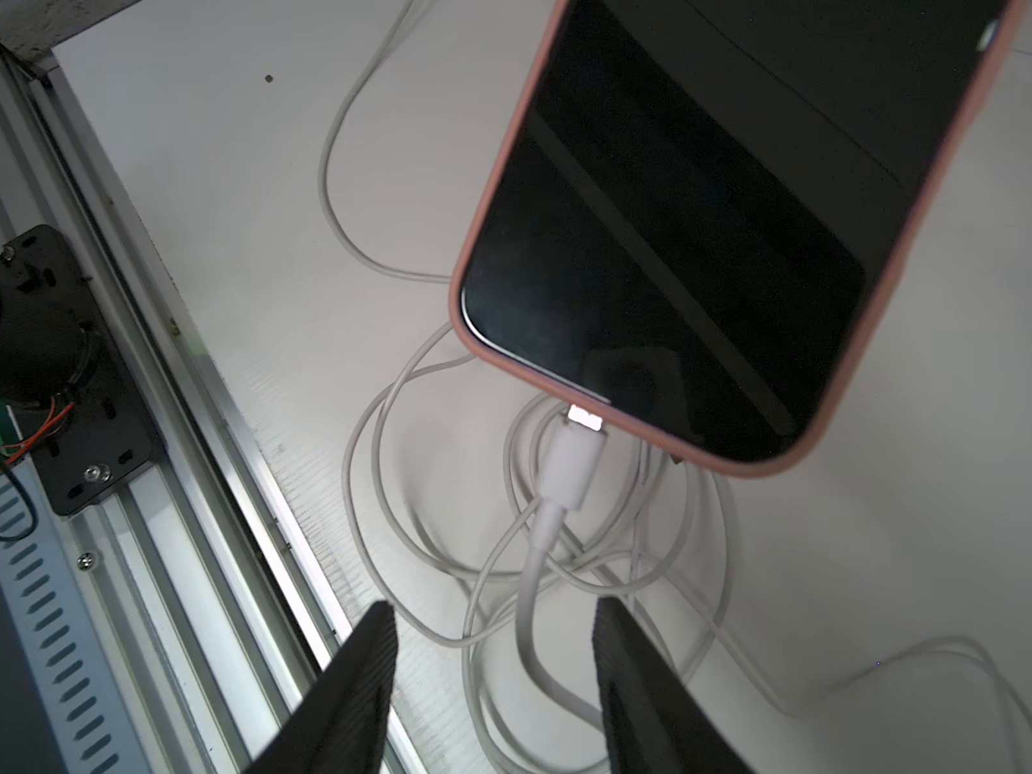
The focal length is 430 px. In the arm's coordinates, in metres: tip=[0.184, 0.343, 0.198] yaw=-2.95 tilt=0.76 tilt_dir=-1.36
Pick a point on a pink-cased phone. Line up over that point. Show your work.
Pink-cased phone: at (616, 417)
Spot straight below the gripper: (505, 558)
Error right in the picture ≈ 0.028 m
Error up in the picture ≈ 0.044 m
Picture right, in the arm's axes = (cos(yaw), sin(yaw)) = (cos(-2.95), sin(-2.95)) = (-0.982, -0.190)
Picture up, in the arm's axes = (-sin(yaw), cos(yaw)) = (0.190, -0.982)
Move = error right · picture right + error up · picture up = 0.028 · (-0.982, -0.190) + 0.044 · (0.190, -0.982) = (-0.019, -0.049) m
Goal = tip + move = (0.184, 0.343) + (-0.019, -0.049) = (0.165, 0.294) m
Length of the move = √((-0.019)² + (-0.049)²) = 0.053 m
Already lined up (within 0.02 m)? 0.053 ≥ 0.02, so no
